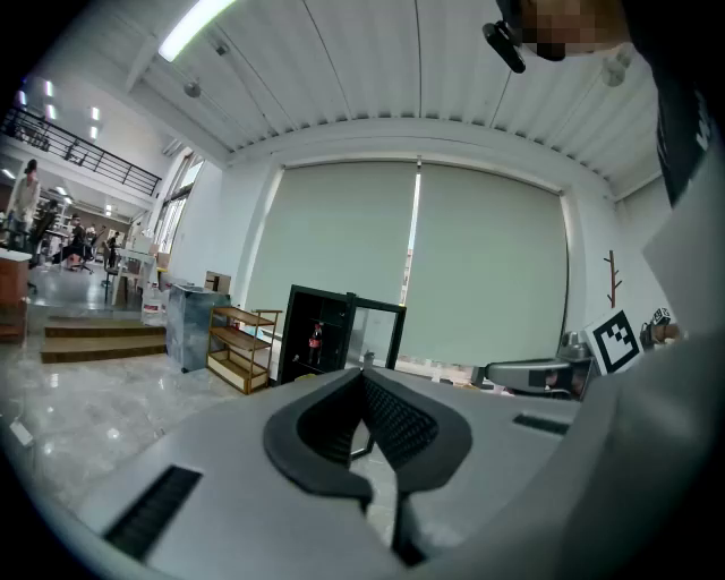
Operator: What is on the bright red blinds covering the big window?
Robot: The blinds aren't red; they are a plain pale grey-green.
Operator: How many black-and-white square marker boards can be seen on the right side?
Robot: There is one black-and-white marker board.
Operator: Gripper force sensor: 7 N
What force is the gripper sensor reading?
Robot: The gripper force sensor reads 7 N.
Operator: what depth is point (349, 252) at
Use metres. Format: JSON
Robot: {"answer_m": 1.66}
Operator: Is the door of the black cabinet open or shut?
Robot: The black cabinet's door is open.
